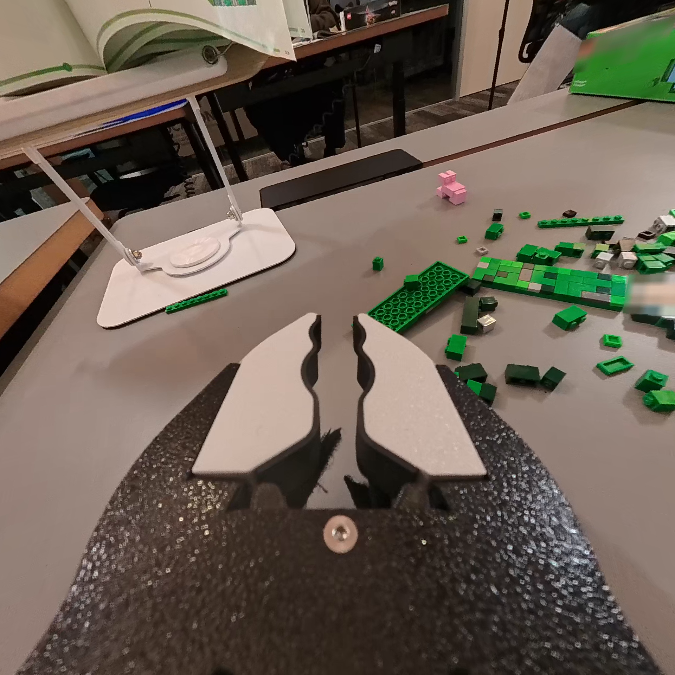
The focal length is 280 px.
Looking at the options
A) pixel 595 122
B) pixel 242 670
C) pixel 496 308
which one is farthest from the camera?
pixel 595 122

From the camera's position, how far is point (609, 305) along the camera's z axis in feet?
0.633

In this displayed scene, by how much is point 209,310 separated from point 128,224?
1.178 feet

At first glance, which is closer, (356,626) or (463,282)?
(356,626)

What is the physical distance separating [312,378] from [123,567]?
67 millimetres

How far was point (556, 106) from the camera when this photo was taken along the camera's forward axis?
19.20 inches

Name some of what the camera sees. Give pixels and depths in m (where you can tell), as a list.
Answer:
- white book stand (197, 266): 0.328 m
- long thin green plate (195, 301): 0.290 m
- flat green mosaic assembly (547, 281): 0.215 m
- grey table (109, 420): 0.212 m
- open instruction booklet (146, 29)
- upside-down green plate (420, 296): 0.224 m

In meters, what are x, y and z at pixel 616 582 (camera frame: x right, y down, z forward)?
(0.109, 0.096, 0.111)

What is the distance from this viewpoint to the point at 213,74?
0.804 ft

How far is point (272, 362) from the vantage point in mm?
96

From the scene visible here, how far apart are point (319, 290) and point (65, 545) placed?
239 millimetres

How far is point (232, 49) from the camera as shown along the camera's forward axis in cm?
25.0

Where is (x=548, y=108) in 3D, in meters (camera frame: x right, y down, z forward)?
(0.363, -0.393, 0.487)

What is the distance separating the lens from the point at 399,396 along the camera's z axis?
0.083m

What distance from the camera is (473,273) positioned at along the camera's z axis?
0.246 m

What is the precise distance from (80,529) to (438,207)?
41.2 centimetres

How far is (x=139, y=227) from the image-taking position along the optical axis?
475 mm

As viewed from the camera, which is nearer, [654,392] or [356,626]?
[356,626]
